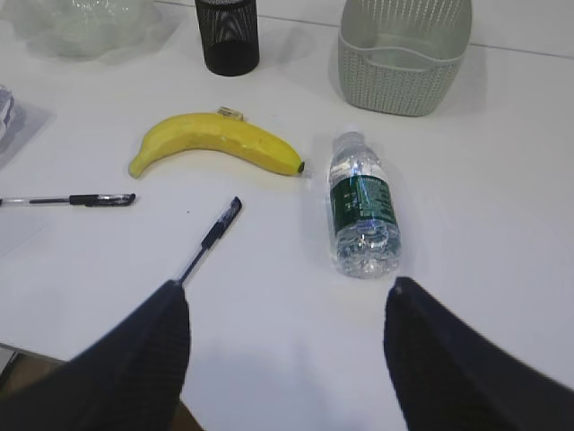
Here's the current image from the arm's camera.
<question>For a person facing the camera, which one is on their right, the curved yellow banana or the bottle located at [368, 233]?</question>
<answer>The curved yellow banana.</answer>
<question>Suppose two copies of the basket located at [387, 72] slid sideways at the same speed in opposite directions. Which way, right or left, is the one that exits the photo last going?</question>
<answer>Left.</answer>
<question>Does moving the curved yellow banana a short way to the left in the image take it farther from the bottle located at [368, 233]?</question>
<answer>Yes.</answer>
